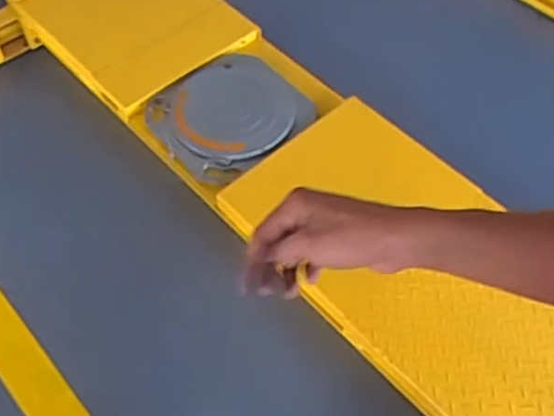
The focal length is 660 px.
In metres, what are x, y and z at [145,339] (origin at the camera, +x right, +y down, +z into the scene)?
(-0.299, 0.296, 1.551)

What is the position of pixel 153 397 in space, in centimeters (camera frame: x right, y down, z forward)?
(-27.0, 41.0, 149.6)

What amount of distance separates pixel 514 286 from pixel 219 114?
4.279ft

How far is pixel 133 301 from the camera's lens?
5.243 ft

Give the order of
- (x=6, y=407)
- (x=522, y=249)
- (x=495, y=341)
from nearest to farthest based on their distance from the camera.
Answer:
(x=522, y=249) < (x=495, y=341) < (x=6, y=407)

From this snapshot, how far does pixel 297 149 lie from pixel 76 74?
70.2 centimetres

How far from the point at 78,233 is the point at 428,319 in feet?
2.843

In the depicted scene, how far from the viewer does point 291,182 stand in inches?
67.67

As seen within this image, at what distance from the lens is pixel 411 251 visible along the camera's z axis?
53.0 centimetres

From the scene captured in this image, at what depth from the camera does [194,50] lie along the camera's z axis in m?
1.927

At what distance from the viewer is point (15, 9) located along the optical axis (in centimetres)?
199.5

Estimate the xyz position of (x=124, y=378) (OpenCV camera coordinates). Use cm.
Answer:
(-33.8, 37.4, 151.8)

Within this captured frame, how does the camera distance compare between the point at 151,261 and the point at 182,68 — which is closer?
the point at 151,261

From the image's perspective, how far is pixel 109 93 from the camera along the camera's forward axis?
1.848 m

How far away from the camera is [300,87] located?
1.871 metres

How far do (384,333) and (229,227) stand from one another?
44.7 centimetres

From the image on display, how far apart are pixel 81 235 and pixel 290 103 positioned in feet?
2.105

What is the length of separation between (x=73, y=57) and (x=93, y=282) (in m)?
0.675

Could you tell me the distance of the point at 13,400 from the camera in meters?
1.578

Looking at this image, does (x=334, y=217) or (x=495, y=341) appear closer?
(x=334, y=217)

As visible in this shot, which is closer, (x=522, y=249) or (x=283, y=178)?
(x=522, y=249)

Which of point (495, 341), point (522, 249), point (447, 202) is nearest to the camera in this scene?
point (522, 249)

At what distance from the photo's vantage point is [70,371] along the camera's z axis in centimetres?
157.0
